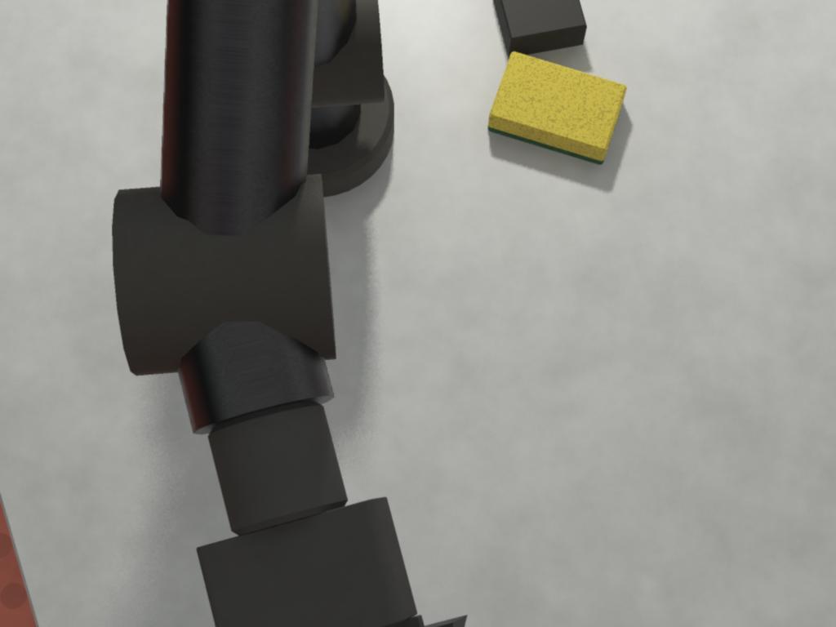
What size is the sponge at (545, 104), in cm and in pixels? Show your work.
Real size: about 9.1 cm
Opposite edges: (498, 90), (615, 125)
Size in the image = sqrt((615 - 498)^2 + (125 - 90)^2) = 122 px
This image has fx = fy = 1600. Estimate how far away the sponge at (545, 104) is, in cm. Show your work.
Distance from the camera = focal length * real size / size in the image = 1600 * 9.1 / 122 = 119.3 cm
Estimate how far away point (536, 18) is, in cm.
120.2
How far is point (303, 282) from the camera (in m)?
0.727
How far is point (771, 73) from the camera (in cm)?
122.2
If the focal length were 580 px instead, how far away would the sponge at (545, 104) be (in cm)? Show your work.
Distance from the camera = focal length * real size / size in the image = 580 * 9.1 / 122 = 43.3 cm
